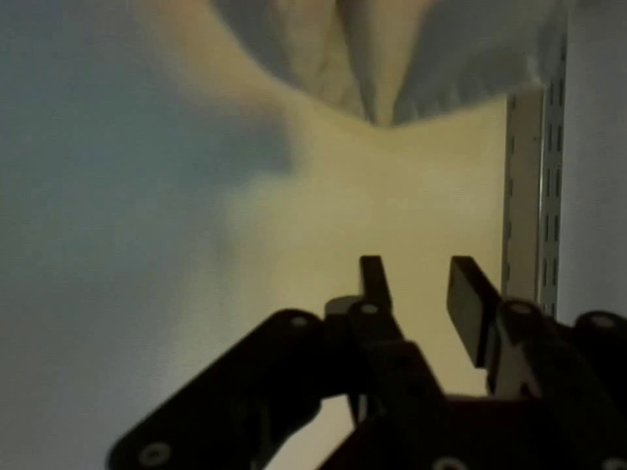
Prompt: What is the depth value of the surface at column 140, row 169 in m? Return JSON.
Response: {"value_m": 0.25}

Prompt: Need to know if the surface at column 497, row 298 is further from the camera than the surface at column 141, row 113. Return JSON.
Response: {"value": false}

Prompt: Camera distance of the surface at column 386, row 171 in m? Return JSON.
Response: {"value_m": 0.31}

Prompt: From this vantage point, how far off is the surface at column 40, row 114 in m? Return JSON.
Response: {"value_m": 0.22}

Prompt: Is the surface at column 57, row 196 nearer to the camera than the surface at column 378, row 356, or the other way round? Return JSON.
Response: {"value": "surface at column 378, row 356"}

